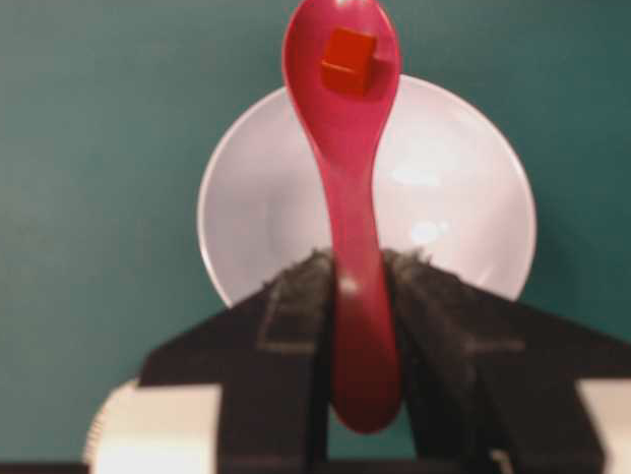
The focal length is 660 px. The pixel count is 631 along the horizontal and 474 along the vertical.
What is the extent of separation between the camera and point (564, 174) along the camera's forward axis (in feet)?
1.280

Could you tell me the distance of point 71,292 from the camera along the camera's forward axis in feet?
1.149

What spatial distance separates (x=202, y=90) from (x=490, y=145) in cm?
17.9

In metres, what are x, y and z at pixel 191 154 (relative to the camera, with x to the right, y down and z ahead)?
(-0.072, -0.048, 0.386)

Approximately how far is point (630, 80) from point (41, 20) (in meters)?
0.376

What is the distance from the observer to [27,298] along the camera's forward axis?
348mm

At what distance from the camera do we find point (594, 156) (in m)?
0.396

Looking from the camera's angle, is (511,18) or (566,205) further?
(511,18)

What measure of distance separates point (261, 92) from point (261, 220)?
0.104m

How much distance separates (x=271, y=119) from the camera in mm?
331

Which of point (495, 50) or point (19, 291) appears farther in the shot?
point (495, 50)

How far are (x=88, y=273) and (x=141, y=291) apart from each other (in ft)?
0.102

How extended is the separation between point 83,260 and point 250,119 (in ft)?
0.403

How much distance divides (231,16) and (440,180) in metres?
0.181

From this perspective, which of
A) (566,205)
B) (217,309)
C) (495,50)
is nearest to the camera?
(217,309)

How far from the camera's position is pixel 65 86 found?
402 mm

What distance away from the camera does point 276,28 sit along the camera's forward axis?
16.71 inches

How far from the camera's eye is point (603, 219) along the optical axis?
1.248 ft

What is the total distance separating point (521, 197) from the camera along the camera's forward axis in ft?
1.018

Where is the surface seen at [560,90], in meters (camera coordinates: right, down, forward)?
(0.153, -0.091, 0.413)

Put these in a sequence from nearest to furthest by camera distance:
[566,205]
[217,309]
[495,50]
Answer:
1. [217,309]
2. [566,205]
3. [495,50]

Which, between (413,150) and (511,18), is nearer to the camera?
(413,150)

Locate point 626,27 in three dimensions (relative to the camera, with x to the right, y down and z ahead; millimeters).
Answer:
(204, -137, 436)
